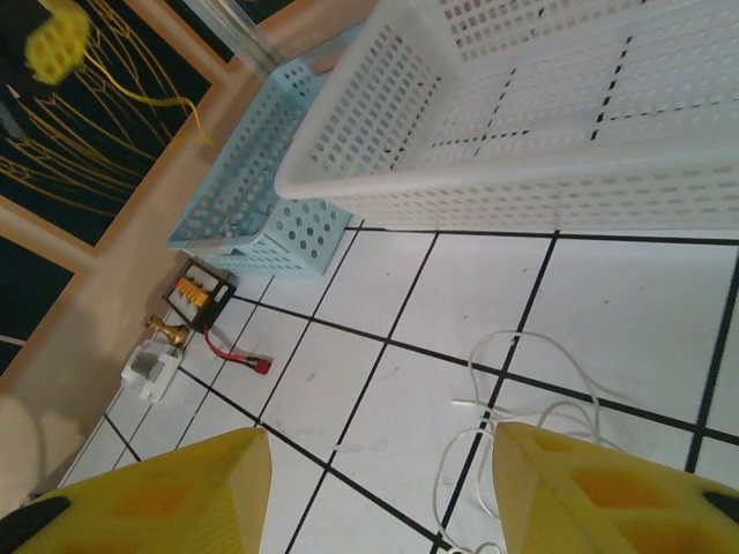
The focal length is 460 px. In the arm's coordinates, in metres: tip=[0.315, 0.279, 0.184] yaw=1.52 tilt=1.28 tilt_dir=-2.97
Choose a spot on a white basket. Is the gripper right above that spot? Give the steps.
White basket: pixel (468, 114)
Spot straight below the gripper: below the picture
Gap right in the picture: about 0.004 m
Gap up in the picture: about 0.365 m
Picture right, in the arm's axes = (cos(yaw), sin(yaw)) = (cos(1.52), sin(1.52)) = (0.051, 0.999)
Picture up, in the arm's axes = (-sin(yaw), cos(yaw)) = (-0.999, 0.051)
Move = gap right * picture right + gap up * picture up = 0.004 * (0.051, 0.999) + 0.365 * (-0.999, 0.051) = (-0.364, 0.023) m
New position = tip + move = (0.315, 0.279) + (-0.364, 0.023) = (-0.049, 0.302) m
Length of the move = sqrt((-0.364)^2 + 0.023^2) = 0.365 m
Lined up (within 0.02 m)? 0.365 >= 0.02, so no
